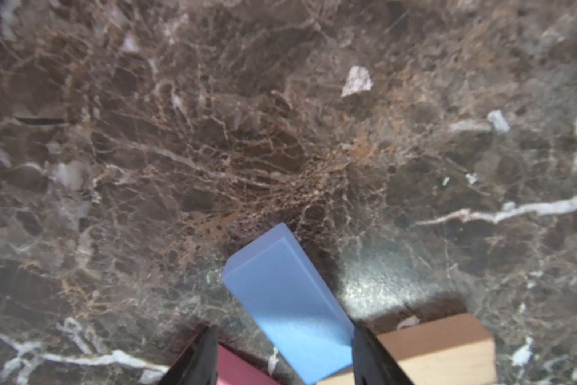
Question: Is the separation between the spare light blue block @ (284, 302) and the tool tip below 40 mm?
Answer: yes

